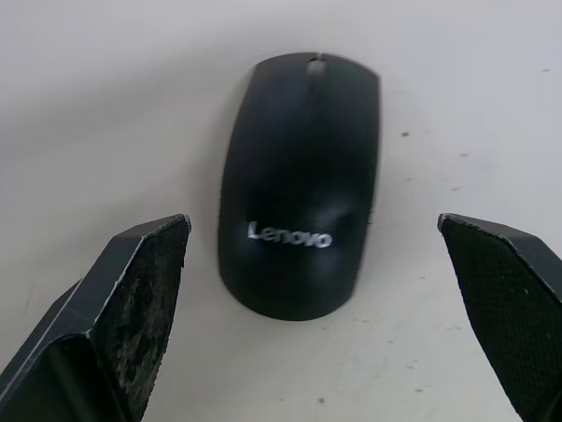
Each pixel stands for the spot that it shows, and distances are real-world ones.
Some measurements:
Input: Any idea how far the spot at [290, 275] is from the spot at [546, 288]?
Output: 7.6 centimeters
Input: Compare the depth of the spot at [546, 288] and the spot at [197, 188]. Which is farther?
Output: the spot at [197, 188]
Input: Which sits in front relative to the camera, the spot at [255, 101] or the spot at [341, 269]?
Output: the spot at [341, 269]
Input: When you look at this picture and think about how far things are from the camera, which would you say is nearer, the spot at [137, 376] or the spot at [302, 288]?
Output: the spot at [137, 376]
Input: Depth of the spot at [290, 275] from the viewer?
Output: 12.4 centimeters
